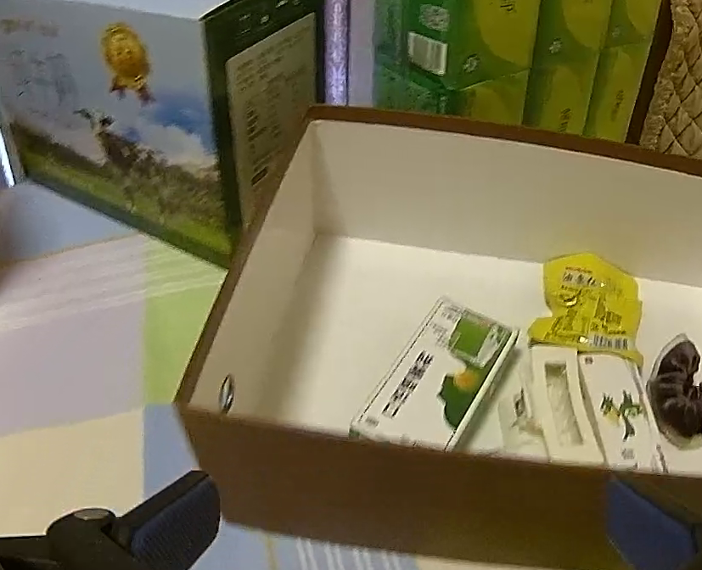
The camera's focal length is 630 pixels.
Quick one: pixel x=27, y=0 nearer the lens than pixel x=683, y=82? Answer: Yes
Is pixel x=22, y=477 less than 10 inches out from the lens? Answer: No
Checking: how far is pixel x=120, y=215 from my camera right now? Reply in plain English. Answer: Close to 19.6 inches.
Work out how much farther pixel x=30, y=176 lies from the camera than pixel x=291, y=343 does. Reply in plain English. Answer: Around 5.3 inches, I think.
